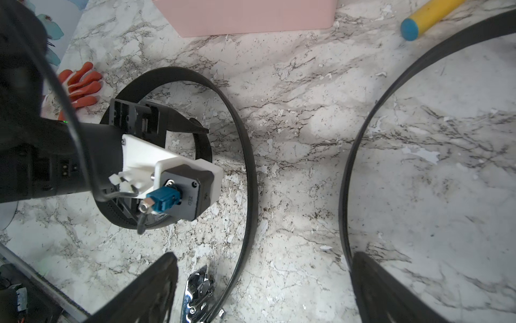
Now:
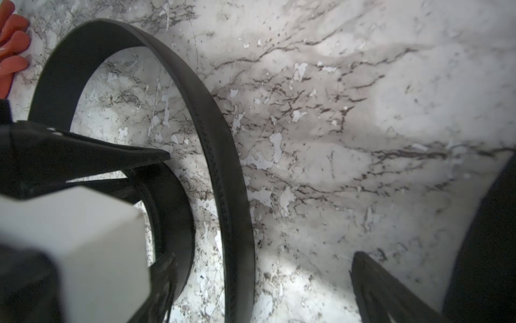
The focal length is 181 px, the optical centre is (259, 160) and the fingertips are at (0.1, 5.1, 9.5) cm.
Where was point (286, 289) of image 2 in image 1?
[275, 213]
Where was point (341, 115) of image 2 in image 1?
[298, 130]
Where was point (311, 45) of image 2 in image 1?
[285, 102]
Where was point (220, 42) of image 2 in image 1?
[242, 98]
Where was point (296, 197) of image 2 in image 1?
[279, 167]
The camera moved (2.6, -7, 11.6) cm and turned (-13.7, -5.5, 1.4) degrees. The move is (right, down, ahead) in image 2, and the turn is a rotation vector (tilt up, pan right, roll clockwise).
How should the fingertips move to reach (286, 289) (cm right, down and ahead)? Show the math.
In image 1: (275, 213)
Lens distortion: small
With the camera's turn undone = (275, 213) rotated by (13.7, 5.5, -1.4) degrees = (293, 168)
Parallax in y = 168 - 289 = -121 px
Pixels from centre = 168 - 160 = 8 px
Depth = (focal length * move down - pixels from centre * move ahead) / parallax = (181 * (-7) - 8 * 11.6) / (-121) = (-1267 - 92.8) / (-121) = -1359.8 / (-121) = 11.2 cm
Right of the camera ≈ 1.7 cm
Down from the camera ≈ 7.4 cm
From the fingertips = (right, down, depth) - fingertips = (1.7, 7.4, 11.2) - (0.1, 5.1, 9.5) = (1.6, 2.3, 1.7) cm
Between the fingers? no
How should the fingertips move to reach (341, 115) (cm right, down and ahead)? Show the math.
In image 1: (298, 130)
Lens distortion: small
With the camera's turn undone = (298, 130) rotated by (13.7, 5.5, -1.4) degrees = (319, 80)
Parallax in y = 80 - 115 = -35 px
Pixels from centre = 80 - 160 = -80 px
Depth = (focal length * move down - pixels from centre * move ahead) / parallax = (181 * (-7) - (-80) * 11.6) / (-35) = (-1267 - (-928)) / (-35) = -339 / (-35) = 9.7 cm
Right of the camera ≈ 4.4 cm
Down from the camera ≈ -2.2 cm
From the fingertips = (right, down, depth) - fingertips = (4.4, -2.2, 9.7) - (0.1, 5.1, 9.5) = (4.3, -7.3, 0.2) cm
Between the fingers? no
